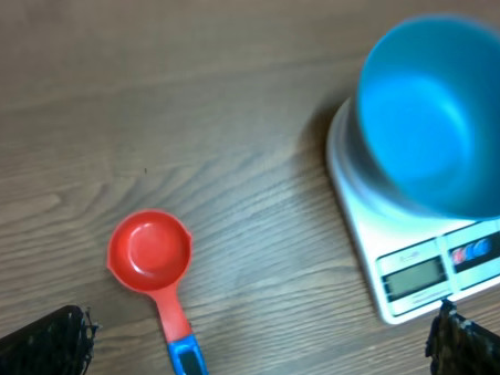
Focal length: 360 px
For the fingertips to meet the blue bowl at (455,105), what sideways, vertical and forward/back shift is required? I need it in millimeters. Shift 182mm right, 3mm up and 274mm forward.
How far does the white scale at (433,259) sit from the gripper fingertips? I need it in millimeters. Close to 283mm.
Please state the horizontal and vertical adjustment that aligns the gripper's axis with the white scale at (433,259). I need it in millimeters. It's 156mm right and 122mm down in the gripper's frame.
